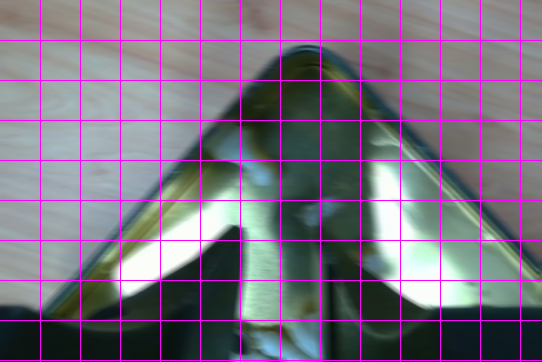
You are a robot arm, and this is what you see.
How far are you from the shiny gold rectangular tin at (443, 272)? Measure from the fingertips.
About 74 mm.
